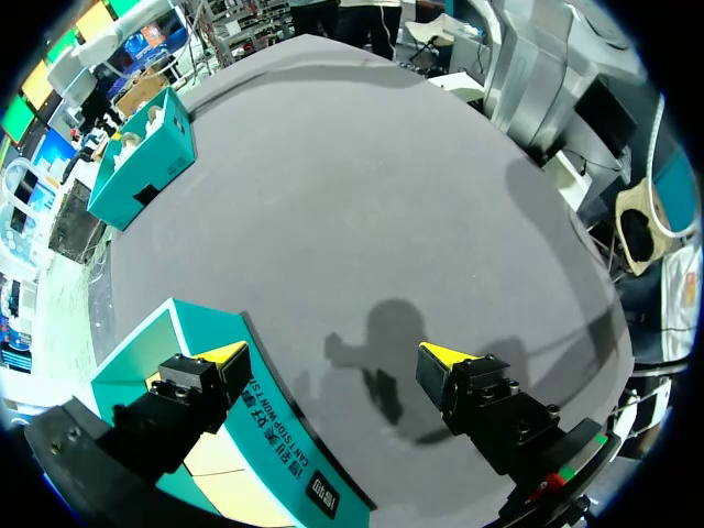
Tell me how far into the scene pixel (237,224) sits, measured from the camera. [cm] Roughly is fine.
Approx. 36 centimeters.
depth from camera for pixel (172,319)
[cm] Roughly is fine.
Approx. 17 centimeters.
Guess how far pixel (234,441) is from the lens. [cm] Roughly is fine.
Approx. 13 centimeters.
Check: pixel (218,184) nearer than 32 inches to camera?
Yes.
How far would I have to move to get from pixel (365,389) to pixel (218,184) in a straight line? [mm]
Approx. 440 millimeters.
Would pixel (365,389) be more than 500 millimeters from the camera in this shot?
No.
